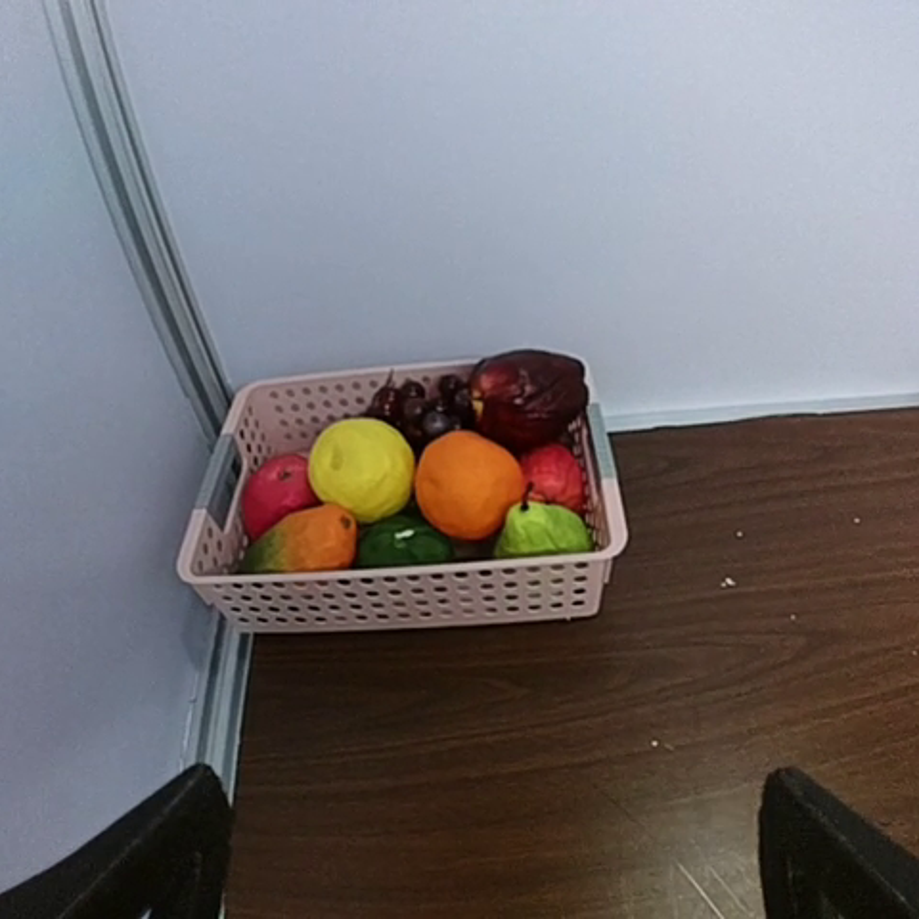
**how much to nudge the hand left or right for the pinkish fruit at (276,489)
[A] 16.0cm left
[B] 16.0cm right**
A

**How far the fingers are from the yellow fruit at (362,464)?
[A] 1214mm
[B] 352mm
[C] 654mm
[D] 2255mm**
B

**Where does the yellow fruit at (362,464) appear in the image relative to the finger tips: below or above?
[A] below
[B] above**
B

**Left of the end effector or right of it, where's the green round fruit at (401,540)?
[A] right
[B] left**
B

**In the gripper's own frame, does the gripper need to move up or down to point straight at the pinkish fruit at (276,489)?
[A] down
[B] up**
A

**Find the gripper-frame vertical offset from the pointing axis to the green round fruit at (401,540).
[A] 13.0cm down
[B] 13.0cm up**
A

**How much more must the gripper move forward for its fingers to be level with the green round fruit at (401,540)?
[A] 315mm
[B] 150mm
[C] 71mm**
A

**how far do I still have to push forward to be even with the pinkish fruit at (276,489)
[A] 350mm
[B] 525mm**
A

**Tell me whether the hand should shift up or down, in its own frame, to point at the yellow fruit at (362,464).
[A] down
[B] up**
A

